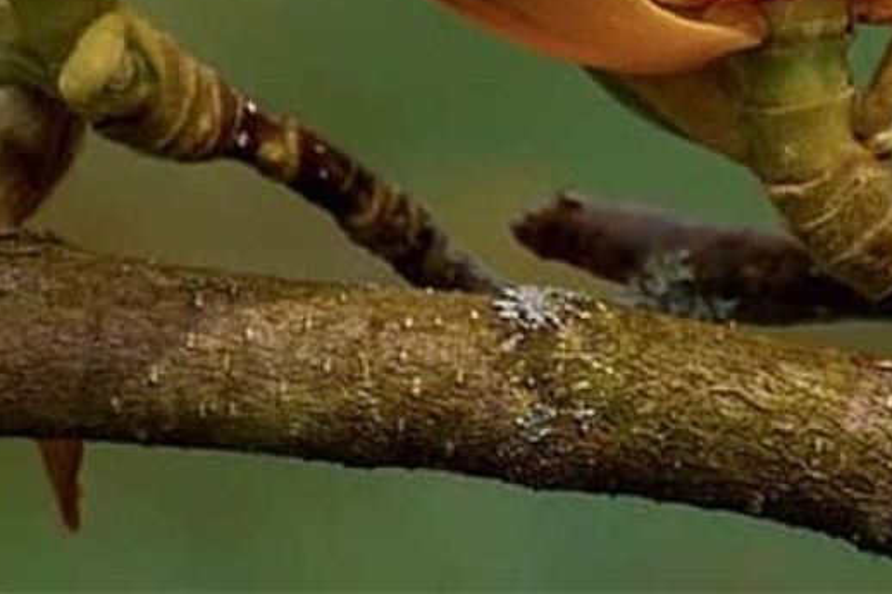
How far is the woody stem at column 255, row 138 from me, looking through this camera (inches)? 15.5 inches
